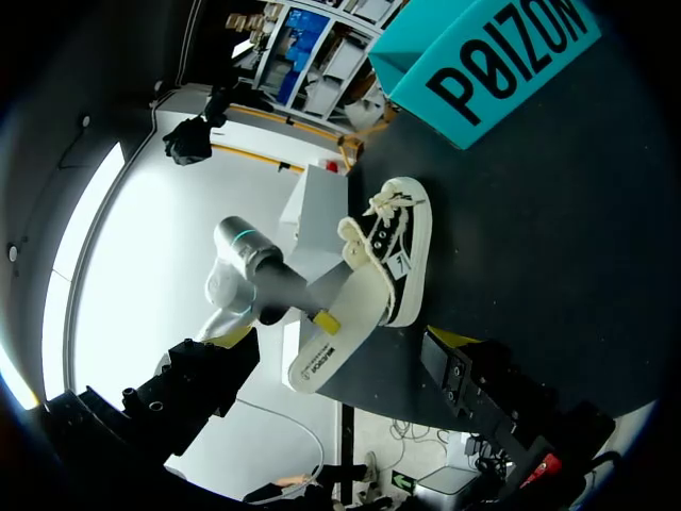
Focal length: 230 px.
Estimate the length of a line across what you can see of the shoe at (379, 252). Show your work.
Physical span: about 13.7 cm
Endpoints: (343, 252), (428, 252)
Span in pixels = 428 - 343 = 85 px
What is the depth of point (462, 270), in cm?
27.0
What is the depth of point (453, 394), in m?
0.071
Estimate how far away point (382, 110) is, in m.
2.001
